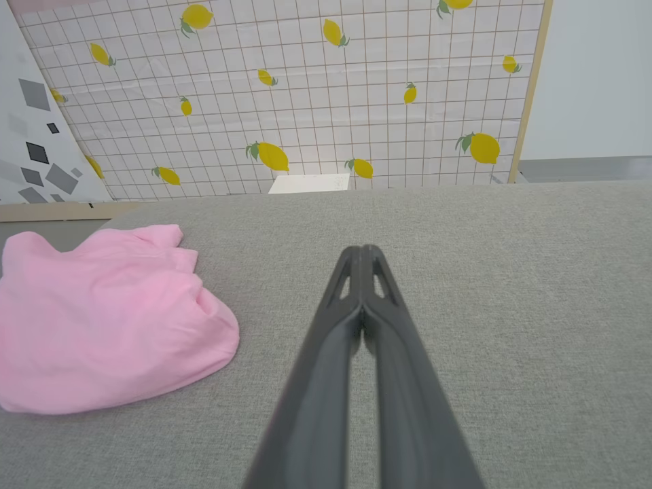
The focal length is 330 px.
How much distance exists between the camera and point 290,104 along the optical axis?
842 mm

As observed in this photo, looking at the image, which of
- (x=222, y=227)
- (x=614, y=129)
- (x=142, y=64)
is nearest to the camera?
(x=222, y=227)

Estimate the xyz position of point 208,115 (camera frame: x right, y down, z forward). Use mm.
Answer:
(-314, -350, 889)

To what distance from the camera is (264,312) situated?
0.284 meters

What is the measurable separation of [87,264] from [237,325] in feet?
0.408

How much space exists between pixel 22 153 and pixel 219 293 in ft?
3.875

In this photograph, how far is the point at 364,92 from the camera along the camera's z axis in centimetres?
79.7

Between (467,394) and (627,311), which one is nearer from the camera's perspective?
(467,394)

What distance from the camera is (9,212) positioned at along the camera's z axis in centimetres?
125.3

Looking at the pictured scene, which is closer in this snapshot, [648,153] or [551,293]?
[551,293]

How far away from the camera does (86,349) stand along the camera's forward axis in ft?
0.739

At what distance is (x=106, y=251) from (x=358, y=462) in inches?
10.73

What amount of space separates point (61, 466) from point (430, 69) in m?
0.872

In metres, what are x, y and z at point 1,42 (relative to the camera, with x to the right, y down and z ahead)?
(-0.830, -0.515, 0.824)

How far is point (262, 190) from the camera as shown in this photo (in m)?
1.023

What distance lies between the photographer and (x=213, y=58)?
31.23 inches

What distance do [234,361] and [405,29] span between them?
30.07 inches

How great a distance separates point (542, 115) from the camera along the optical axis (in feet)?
2.939

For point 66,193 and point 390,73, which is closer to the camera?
point 390,73

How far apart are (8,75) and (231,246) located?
1.019 m

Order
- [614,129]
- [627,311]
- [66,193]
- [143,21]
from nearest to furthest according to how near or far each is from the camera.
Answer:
[627,311], [143,21], [614,129], [66,193]

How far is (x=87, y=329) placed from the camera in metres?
0.230

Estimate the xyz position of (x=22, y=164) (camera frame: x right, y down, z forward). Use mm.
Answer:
(-980, -258, 1081)
